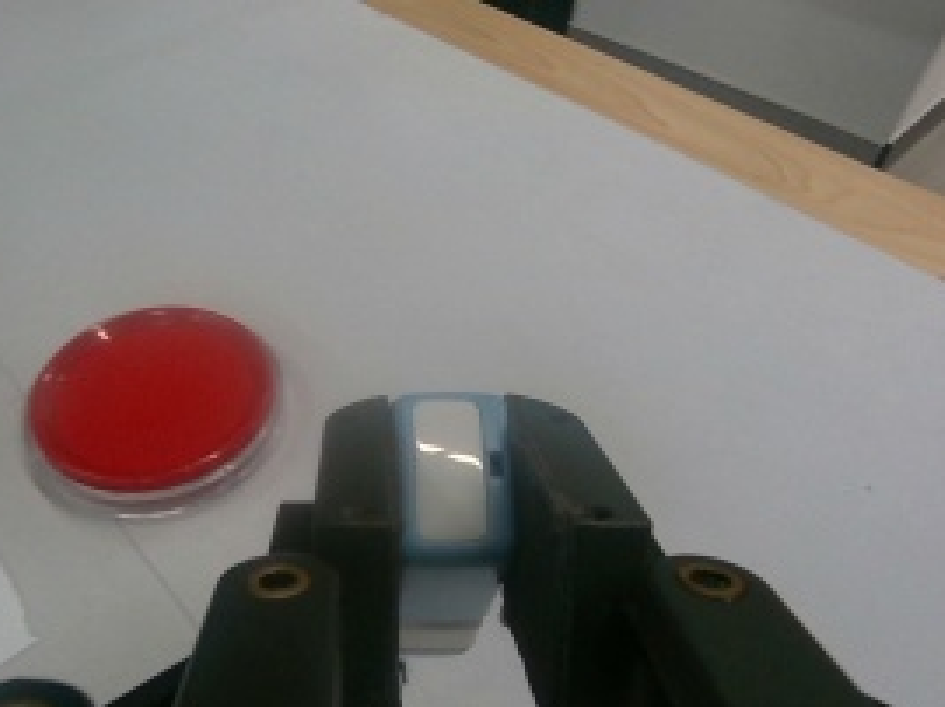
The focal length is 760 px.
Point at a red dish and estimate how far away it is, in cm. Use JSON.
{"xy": [155, 404], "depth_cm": 23.4}
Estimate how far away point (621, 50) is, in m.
1.688
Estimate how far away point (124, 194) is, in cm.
33.2
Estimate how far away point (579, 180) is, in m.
0.339
